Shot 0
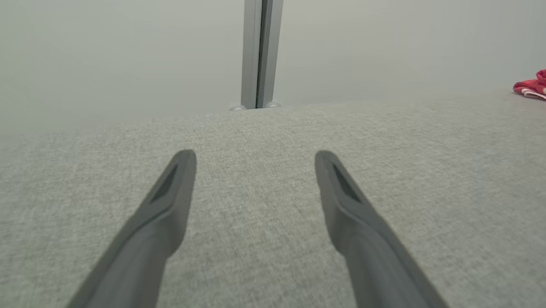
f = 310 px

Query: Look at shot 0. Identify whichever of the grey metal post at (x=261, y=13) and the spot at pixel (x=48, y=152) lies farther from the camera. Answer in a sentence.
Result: In terms of distance to the camera, between the grey metal post at (x=261, y=13) and the spot at pixel (x=48, y=152) the larger belongs to the grey metal post at (x=261, y=13).
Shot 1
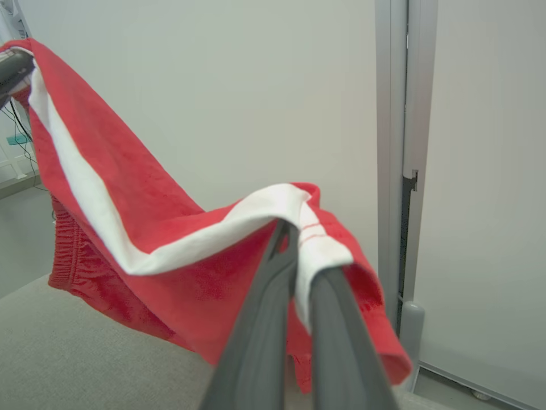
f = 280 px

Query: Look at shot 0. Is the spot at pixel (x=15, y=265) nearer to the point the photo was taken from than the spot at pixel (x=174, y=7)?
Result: yes
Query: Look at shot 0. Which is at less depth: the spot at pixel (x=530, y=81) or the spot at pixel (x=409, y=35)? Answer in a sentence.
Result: The nearer to the camera, of the spot at pixel (x=530, y=81) and the spot at pixel (x=409, y=35), is the spot at pixel (x=530, y=81).
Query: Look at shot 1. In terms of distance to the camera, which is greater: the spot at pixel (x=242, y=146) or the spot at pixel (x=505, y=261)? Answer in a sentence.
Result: Of the two, the spot at pixel (x=242, y=146) and the spot at pixel (x=505, y=261), the farther is the spot at pixel (x=242, y=146).
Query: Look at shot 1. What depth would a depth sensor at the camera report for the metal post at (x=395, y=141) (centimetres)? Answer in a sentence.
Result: The metal post at (x=395, y=141) lies at roughly 38.4 cm from the camera.
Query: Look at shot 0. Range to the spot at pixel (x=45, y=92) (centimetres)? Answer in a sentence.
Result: The spot at pixel (x=45, y=92) is at a depth of 44.9 cm.
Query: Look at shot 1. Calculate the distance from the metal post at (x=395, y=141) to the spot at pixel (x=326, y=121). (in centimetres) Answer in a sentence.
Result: The estimated distance from the spot at pixel (x=326, y=121) to the metal post at (x=395, y=141) is 11.1 cm.
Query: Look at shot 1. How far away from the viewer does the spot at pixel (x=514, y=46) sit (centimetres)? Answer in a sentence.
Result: The spot at pixel (x=514, y=46) lies at roughly 26.9 cm from the camera.
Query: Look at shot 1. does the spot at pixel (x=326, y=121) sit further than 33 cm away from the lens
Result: yes
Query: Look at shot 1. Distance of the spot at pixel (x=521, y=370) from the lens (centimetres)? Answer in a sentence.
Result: The photo places the spot at pixel (x=521, y=370) at a depth of 42.1 cm.
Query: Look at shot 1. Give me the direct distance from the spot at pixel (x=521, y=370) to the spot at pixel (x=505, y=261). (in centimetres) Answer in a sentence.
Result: Measured in 3D, the distance from the spot at pixel (x=521, y=370) to the spot at pixel (x=505, y=261) is 22.8 cm.
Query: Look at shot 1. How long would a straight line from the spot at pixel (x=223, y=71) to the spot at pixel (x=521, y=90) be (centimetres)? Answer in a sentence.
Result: As the crow flies, the spot at pixel (x=223, y=71) to the spot at pixel (x=521, y=90) is 44.4 cm.
